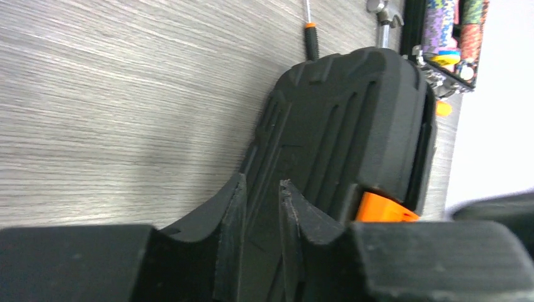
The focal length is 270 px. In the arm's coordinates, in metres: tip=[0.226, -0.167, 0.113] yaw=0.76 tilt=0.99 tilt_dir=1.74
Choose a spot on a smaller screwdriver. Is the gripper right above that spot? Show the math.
Smaller screwdriver: pixel (310, 29)
Where the gripper would land: (183, 164)
Error right in the image ≈ 0.141 m
Error up in the image ≈ 0.134 m
Image right, in the arm's axes = (cos(yaw), sin(yaw)) = (cos(0.76), sin(0.76)) = (0.725, 0.689)
Image up, in the arm's axes = (-sin(yaw), cos(yaw)) = (-0.689, 0.725)
Move = error right × image right + error up × image up = 0.141 × (0.725, 0.689) + 0.134 × (-0.689, 0.725) = (0.010, 0.194) m
New position = tip + move = (0.226, -0.167) + (0.010, 0.194) = (0.236, 0.027) m
Length of the move = √(0.010² + 0.194²) = 0.194 m
Lined up (within 0.02 m)? 0.194 ≥ 0.02, so no
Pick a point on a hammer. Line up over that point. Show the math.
Hammer: pixel (390, 20)
Where the gripper would land: (183, 164)
Error right in the image ≈ 0.296 m
Error up in the image ≈ 0.178 m
Image right, in the arm's axes = (cos(yaw), sin(yaw)) = (cos(0.76), sin(0.76)) = (0.725, 0.689)
Image up, in the arm's axes = (-sin(yaw), cos(yaw)) = (-0.689, 0.725)
Move = error right × image right + error up × image up = 0.296 × (0.725, 0.689) + 0.178 × (-0.689, 0.725) = (0.092, 0.333) m
New position = tip + move = (0.226, -0.167) + (0.092, 0.333) = (0.318, 0.166) m
Length of the move = √(0.092² + 0.333²) = 0.345 m
Lined up to begin with (within 0.02 m)? 0.345 ≥ 0.02, so no
